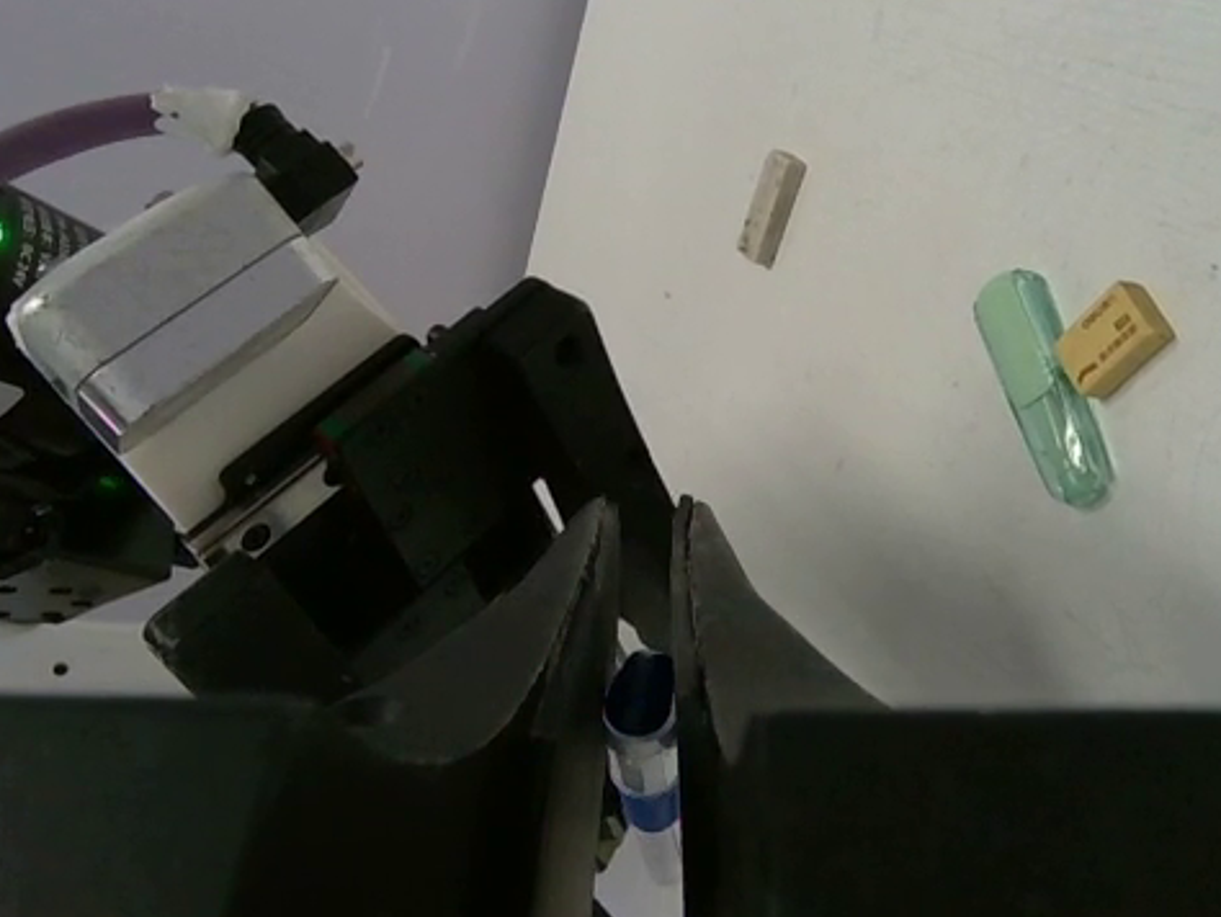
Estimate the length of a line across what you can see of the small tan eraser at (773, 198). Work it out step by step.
Actual span ≈ 5.4 cm
Endpoints: (752, 260), (789, 155)
Apparent span = √((789 - 752)² + (260 - 155)²) = 111 px
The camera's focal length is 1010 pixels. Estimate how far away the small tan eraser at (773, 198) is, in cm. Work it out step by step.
Depth = focal length · actual span / apparent span = 1010 · 5.4 / 111 = 49.1 cm
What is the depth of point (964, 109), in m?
0.394
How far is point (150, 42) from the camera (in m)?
0.685
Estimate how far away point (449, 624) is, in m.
0.230
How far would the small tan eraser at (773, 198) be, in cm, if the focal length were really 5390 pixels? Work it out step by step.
Depth = focal length · actual span / apparent span = 5390 · 5.4 / 111 = 262.2 cm
